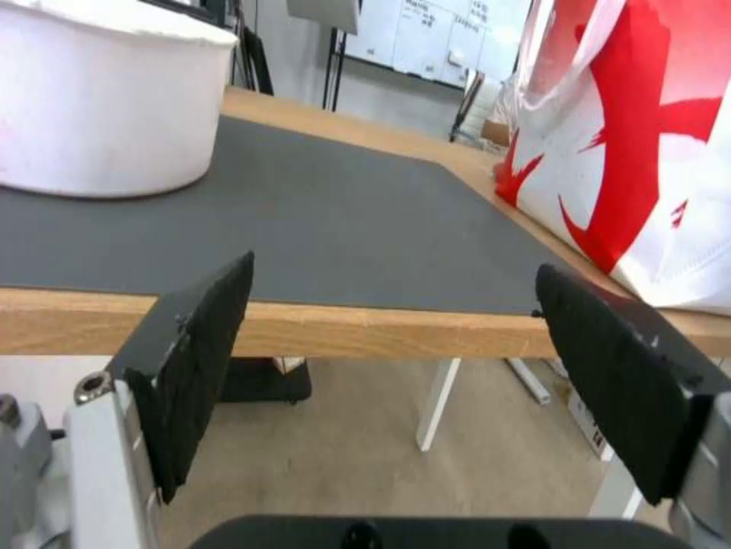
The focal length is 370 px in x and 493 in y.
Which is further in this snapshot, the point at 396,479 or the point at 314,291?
the point at 396,479

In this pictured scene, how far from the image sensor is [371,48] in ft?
9.298

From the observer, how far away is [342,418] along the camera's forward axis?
4.372 feet

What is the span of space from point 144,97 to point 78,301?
0.118m

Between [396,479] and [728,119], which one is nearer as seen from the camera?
[728,119]

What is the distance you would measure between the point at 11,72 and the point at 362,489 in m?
1.120

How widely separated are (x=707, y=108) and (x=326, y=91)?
2782 mm

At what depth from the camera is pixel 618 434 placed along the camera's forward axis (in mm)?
92

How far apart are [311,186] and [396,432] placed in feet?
3.534

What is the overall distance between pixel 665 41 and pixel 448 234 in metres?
0.239

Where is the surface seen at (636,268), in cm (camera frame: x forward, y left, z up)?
(38.4, -28.5, 0.7)

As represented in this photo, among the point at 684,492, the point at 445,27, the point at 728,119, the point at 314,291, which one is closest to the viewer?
the point at 684,492

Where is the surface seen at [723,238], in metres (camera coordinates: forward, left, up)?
(0.379, -0.371, 0.030)

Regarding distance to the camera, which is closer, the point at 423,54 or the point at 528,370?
the point at 528,370

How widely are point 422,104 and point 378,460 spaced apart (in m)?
2.731

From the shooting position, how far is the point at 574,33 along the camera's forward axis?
16.09 inches

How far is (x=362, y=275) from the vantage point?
29.9 centimetres

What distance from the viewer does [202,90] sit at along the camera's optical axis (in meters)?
0.294

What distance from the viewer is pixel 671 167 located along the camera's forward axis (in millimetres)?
353

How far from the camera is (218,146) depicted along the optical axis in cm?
43.5

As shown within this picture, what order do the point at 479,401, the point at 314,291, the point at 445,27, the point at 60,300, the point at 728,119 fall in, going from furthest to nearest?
the point at 445,27 → the point at 479,401 → the point at 728,119 → the point at 314,291 → the point at 60,300

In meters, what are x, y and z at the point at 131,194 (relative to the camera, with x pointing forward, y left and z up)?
(0.286, 0.183, 0.049)

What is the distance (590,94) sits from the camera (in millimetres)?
401
